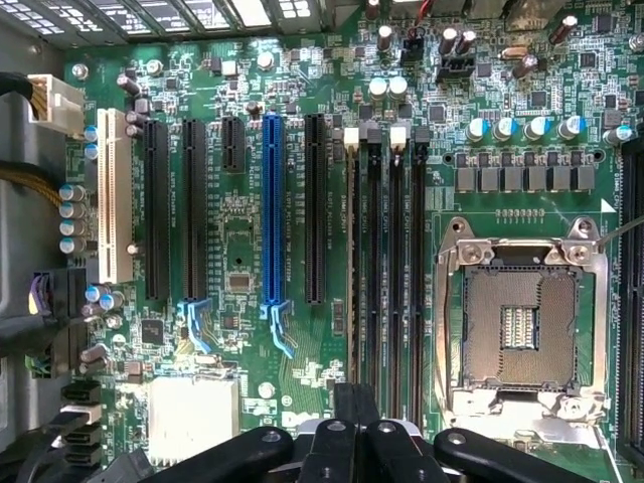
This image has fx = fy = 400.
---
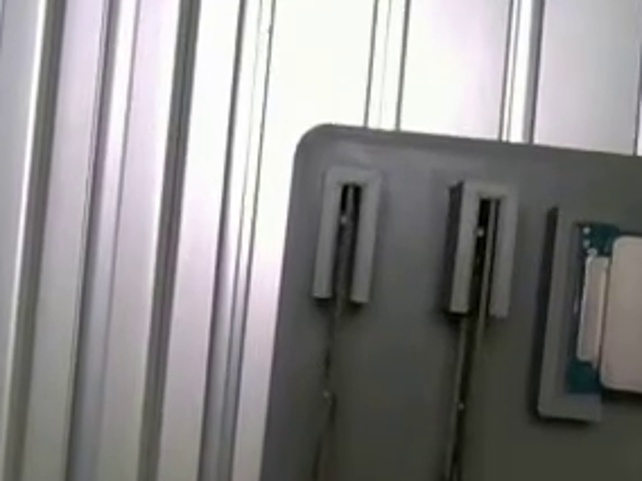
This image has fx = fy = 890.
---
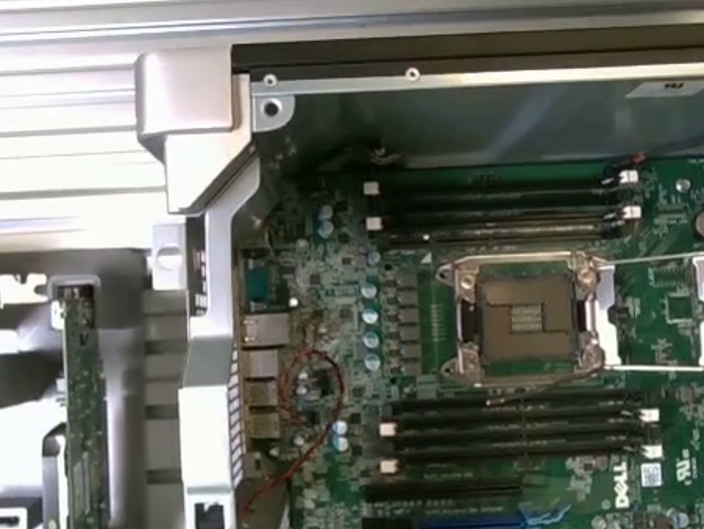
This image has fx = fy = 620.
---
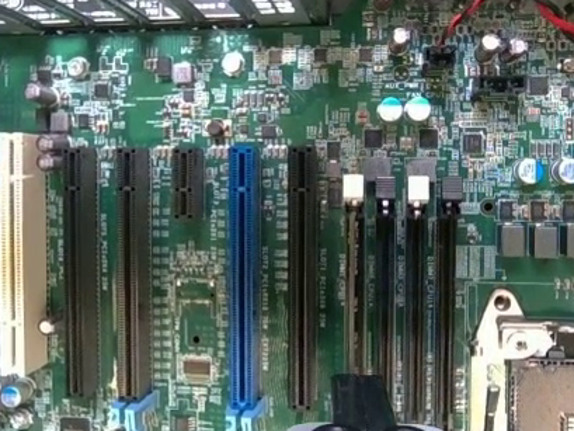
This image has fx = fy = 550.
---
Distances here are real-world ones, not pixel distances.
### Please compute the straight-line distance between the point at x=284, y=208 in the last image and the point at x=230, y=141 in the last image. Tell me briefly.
1.2 in

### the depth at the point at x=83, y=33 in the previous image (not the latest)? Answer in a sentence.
It's 15.7 in away.

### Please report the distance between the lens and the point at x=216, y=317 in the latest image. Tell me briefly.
8.0 in or so.

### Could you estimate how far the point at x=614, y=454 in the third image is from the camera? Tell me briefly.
Close to 13.9 in.

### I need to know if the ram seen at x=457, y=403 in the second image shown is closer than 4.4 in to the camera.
no

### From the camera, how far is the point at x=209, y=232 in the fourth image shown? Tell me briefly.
Roughly 8.0 in.

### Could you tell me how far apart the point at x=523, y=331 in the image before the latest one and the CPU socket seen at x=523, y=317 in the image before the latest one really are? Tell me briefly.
roughly 0.3 in

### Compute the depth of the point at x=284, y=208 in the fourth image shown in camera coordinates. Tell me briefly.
Maybe 7.8 in.

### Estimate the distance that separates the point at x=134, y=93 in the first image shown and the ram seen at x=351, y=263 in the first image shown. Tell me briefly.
5.6 in

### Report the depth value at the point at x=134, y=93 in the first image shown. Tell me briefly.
8.0 in.

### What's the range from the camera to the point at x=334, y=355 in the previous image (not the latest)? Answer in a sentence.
That's 14.1 in.

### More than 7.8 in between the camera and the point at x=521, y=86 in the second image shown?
yes

